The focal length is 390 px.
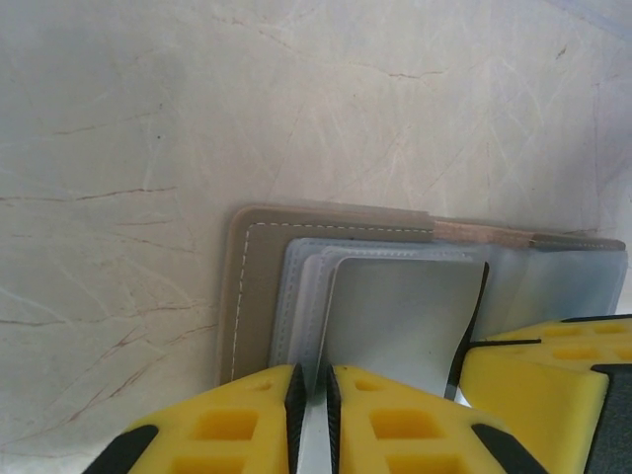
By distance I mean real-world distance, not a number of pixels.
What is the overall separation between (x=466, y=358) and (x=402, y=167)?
6.4 centimetres

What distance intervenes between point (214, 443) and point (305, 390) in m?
0.037

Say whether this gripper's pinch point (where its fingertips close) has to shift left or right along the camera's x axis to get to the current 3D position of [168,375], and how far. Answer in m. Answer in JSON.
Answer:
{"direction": "left", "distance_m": 0.033}

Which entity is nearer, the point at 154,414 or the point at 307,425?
the point at 154,414

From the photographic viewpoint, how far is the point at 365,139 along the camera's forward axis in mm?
94

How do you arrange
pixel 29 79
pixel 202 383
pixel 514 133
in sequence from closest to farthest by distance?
1. pixel 29 79
2. pixel 202 383
3. pixel 514 133

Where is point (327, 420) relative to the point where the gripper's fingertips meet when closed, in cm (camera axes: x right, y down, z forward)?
(0.4, 1.2, 0.7)

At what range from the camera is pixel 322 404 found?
0.098 meters

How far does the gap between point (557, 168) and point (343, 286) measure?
0.094m

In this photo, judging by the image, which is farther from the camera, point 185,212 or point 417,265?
point 417,265

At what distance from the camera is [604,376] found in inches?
3.36

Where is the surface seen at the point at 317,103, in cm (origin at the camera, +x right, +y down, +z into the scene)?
(0.2, -3.0, 8.5)

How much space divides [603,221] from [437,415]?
13.7 centimetres

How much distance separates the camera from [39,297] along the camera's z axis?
0.071 meters

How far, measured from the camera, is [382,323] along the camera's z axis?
0.101 metres

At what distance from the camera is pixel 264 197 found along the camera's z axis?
3.39 inches

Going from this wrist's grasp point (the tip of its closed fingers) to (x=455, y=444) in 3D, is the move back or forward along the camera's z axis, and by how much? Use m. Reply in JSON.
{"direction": "back", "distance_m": 0.036}

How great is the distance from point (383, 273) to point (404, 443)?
0.146ft

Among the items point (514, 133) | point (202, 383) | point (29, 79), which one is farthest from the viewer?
point (514, 133)

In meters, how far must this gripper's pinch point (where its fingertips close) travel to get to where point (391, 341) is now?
0.025

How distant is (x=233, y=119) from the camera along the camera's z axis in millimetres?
78

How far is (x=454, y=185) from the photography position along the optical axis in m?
0.111

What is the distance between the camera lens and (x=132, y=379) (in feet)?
0.276

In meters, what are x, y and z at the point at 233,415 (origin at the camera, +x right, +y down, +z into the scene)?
(-0.014, 0.032, 0.069)

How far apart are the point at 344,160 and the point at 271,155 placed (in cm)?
1.9

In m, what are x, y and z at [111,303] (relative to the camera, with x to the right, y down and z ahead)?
(-0.040, 0.013, 0.078)
